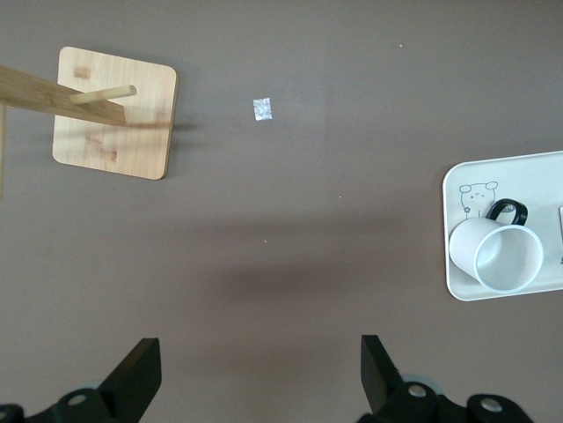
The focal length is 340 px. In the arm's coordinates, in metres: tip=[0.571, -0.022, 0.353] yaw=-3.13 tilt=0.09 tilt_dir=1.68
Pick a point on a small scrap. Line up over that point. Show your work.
Small scrap: pixel (262, 109)
Spot straight below the gripper: (275, 214)
Error right in the image ≈ -0.014 m
Error up in the image ≈ 0.152 m
Image right, in the arm's axes = (cos(yaw), sin(yaw)) = (cos(-3.13), sin(-3.13)) = (-1.000, -0.012)
Image up, in the arm's axes = (-sin(yaw), cos(yaw)) = (0.012, -1.000)
Move = error right × image right + error up × image up = -0.014 × (-1.000, -0.012) + 0.152 × (0.012, -1.000) = (0.016, -0.152) m
New position = tip + move = (0.571, -0.022) + (0.016, -0.152) = (0.587, -0.174) m
Distance to move = √(0.016² + (-0.152)²) = 0.153 m
Already lined up (within 0.02 m)? 0.153 ≥ 0.02, so no
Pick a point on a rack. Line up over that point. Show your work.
Rack: pixel (114, 122)
Spot straight below the gripper: (275, 214)
Error right in the image ≈ -0.215 m
Error up in the image ≈ 0.136 m
Image right, in the arm's axes = (cos(yaw), sin(yaw)) = (cos(-3.13), sin(-3.13)) = (-1.000, -0.012)
Image up, in the arm's axes = (-sin(yaw), cos(yaw)) = (0.012, -1.000)
Move = error right × image right + error up × image up = -0.215 × (-1.000, -0.012) + 0.136 × (0.012, -1.000) = (0.217, -0.133) m
New position = tip + move = (0.571, -0.022) + (0.217, -0.133) = (0.788, -0.155) m
Distance to move = √(0.217² + (-0.133)²) = 0.255 m
Already lined up (within 0.02 m)? 0.255 ≥ 0.02, so no
